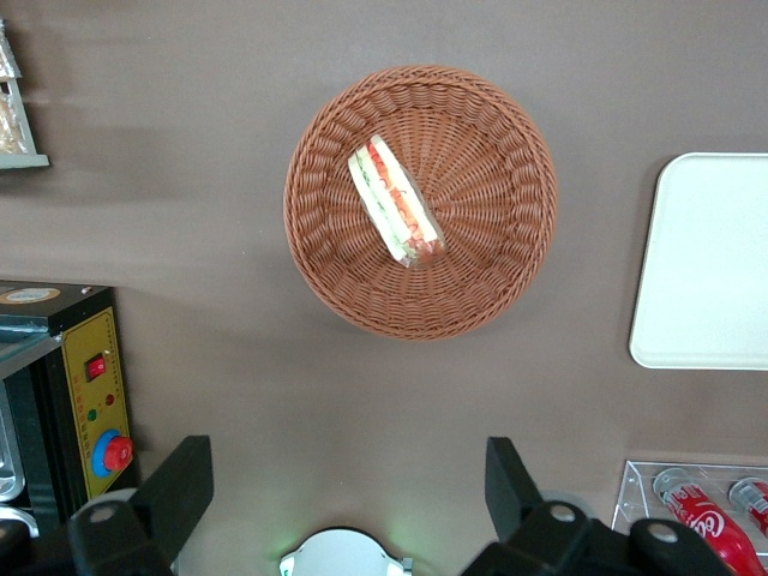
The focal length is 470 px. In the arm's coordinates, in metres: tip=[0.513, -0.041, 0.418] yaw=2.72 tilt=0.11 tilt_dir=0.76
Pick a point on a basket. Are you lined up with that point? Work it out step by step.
Basket: at (473, 150)
Going straight down, the gripper lands at: (389, 247)
Error right in the picture ≈ 0.095 m
Error up in the picture ≈ 0.109 m
Picture right, in the arm's axes = (cos(yaw), sin(yaw)) = (cos(2.72), sin(2.72)) = (-0.912, 0.409)
Picture up, in the arm's axes = (-sin(yaw), cos(yaw)) = (-0.409, -0.912)
Move = error right · picture right + error up · picture up = 0.095 · (-0.912, 0.409) + 0.109 · (-0.409, -0.912) = (-0.131, -0.061) m
Target = tip + move = (0.513, -0.041) + (-0.131, -0.061) = (0.382, -0.102) m
Distance to move = √((-0.131)² + (-0.061)²) = 0.145 m
Lined up (within 0.02 m)? 0.145 ≥ 0.02, so no
